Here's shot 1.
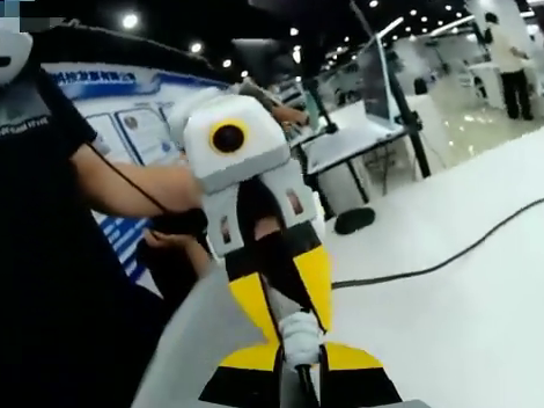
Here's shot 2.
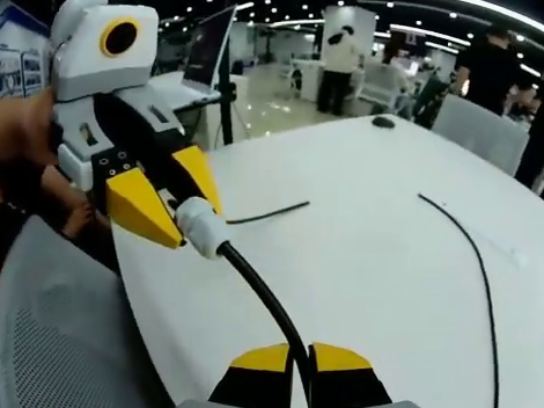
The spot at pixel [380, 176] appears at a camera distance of 53.7 cm.
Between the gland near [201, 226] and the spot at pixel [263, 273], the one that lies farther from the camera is the spot at pixel [263, 273].
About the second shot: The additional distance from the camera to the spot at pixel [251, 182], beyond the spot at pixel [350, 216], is 8.5 cm.
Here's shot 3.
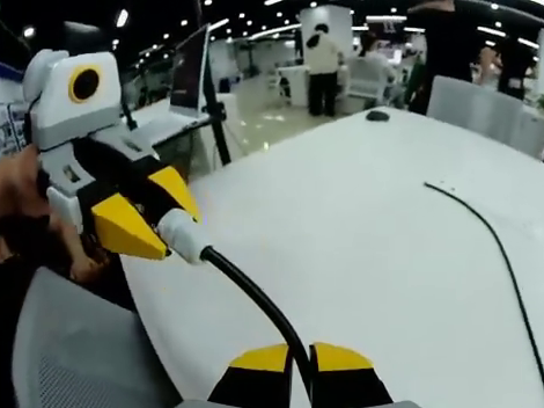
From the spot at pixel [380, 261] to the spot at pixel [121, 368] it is 37.4 cm.
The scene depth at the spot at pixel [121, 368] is 20.1 cm.
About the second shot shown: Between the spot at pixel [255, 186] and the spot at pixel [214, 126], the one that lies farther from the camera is the spot at pixel [214, 126].
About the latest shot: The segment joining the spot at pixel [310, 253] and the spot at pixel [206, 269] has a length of 16.0 cm.
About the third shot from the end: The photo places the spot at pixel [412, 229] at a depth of 41.7 cm.
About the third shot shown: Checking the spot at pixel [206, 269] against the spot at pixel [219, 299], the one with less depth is the spot at pixel [219, 299].
